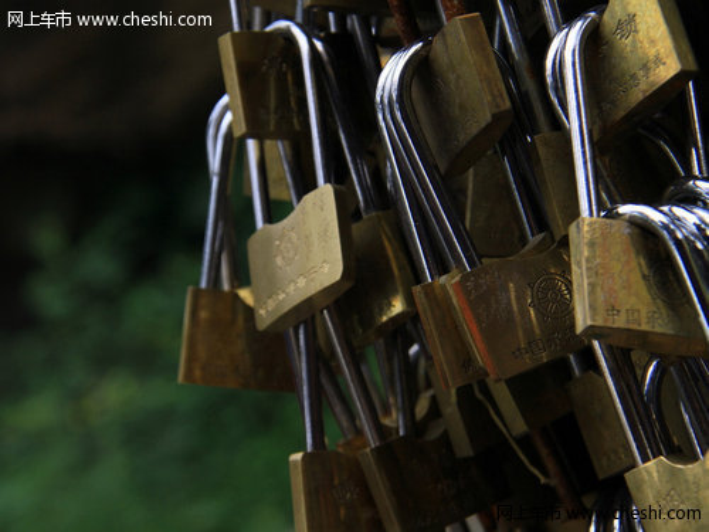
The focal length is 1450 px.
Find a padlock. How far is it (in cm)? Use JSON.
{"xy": [420, 244], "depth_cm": 51.4}
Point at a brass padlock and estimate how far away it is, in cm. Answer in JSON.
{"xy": [369, 236], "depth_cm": 54.3}
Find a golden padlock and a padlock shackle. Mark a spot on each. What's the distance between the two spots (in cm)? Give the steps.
Golden padlock: pixel (461, 95), depth ~ 49.3 cm
Padlock shackle: pixel (397, 183), depth ~ 51.5 cm
Gap in the image plane ~ 3.5 cm
Depth gap = 51.5 - 49.3 = 2.2 cm
Straight-line distance = sqrt(gap in the image plane**2 + depth gap**2) = sqrt(3.5**2 + 2.2**2) = 4.1 cm
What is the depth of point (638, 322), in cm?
42.5
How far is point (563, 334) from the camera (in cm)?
47.0
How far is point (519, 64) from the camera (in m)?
0.52
